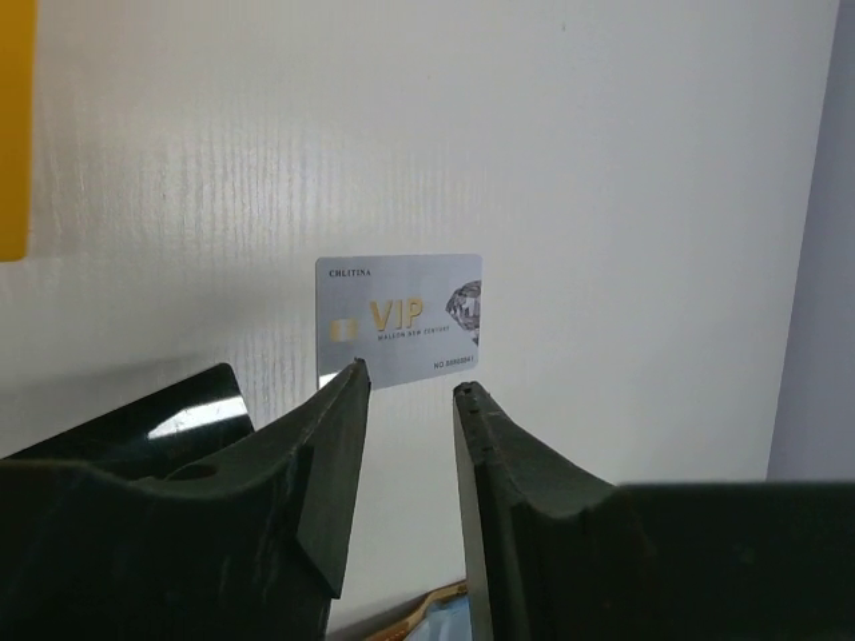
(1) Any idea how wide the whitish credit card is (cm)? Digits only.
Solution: 5.3
